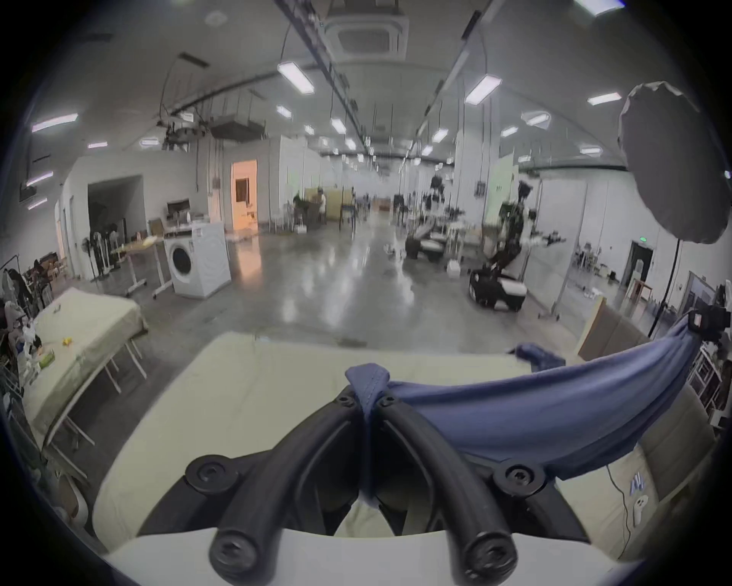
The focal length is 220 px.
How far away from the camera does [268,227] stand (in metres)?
6.04

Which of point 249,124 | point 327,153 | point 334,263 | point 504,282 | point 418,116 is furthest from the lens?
point 327,153

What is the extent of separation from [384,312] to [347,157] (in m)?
6.36

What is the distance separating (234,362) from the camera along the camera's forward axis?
74.3 cm

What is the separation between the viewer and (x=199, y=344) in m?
1.39

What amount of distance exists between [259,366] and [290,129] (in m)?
7.61

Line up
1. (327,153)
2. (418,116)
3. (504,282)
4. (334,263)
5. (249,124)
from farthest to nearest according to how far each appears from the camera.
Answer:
(327,153), (418,116), (249,124), (334,263), (504,282)

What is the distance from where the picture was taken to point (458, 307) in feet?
7.53

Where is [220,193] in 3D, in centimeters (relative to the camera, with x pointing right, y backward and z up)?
(-486.6, -567.8, 337.1)

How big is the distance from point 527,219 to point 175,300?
4.07 metres

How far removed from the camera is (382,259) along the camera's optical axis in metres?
3.79

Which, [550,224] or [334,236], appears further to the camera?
[334,236]

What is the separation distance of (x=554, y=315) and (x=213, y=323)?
386.8 cm

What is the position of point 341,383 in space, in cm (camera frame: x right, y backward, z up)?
(-8.7, -72.2, -31.6)

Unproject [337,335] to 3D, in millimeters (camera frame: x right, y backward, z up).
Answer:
(-230, -1743, -337)

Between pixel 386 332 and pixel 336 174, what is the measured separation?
6600 mm

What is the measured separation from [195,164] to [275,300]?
6.63 metres

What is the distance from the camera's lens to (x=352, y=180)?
6.64 m

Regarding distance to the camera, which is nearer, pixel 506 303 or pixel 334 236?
pixel 506 303

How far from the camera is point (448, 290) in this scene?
2706mm

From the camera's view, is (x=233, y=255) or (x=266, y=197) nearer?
(x=233, y=255)

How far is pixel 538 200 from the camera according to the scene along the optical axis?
236.8 centimetres

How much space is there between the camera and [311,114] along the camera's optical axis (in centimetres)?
498.8
